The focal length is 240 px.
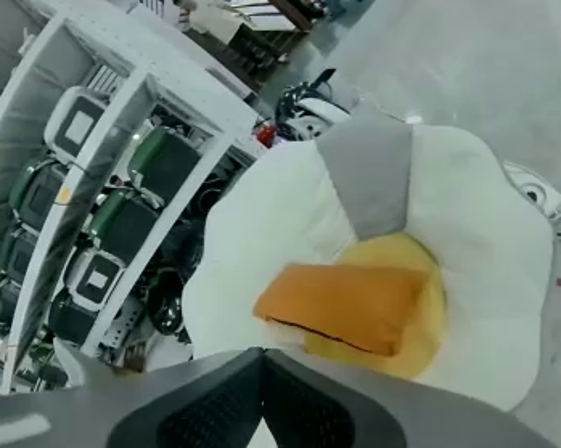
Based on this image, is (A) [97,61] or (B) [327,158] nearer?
(B) [327,158]

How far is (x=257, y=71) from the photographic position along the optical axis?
3439mm

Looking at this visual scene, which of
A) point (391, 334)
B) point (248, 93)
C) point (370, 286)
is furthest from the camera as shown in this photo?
point (248, 93)

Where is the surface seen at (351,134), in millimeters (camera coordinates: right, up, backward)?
(187, 237, -610)

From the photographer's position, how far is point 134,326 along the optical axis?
1.737 meters

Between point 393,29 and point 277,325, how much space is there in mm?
2442

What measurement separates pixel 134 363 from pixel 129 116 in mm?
1756

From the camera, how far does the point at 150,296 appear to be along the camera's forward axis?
124.4cm

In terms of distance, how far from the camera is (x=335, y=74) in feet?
4.666

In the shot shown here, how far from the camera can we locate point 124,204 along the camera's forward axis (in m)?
0.936

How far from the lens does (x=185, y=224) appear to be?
1312 millimetres

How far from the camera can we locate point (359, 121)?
23.87 inches

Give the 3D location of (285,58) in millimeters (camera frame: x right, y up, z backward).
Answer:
(93, 2384, -3120)

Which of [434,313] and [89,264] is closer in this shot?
[434,313]

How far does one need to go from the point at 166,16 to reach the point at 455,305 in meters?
7.046

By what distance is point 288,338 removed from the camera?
1.930 feet

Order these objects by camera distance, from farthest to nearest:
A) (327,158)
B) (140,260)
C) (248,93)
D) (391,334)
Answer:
1. (248,93)
2. (140,260)
3. (327,158)
4. (391,334)

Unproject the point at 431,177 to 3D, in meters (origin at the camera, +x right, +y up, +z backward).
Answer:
(0.333, 0.103, -0.488)

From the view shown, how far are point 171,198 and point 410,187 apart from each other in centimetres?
88.9

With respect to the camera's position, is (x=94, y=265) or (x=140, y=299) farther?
(x=140, y=299)

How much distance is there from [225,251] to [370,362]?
18.32 inches

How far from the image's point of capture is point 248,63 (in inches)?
143.23

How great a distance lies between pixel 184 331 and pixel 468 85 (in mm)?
1836
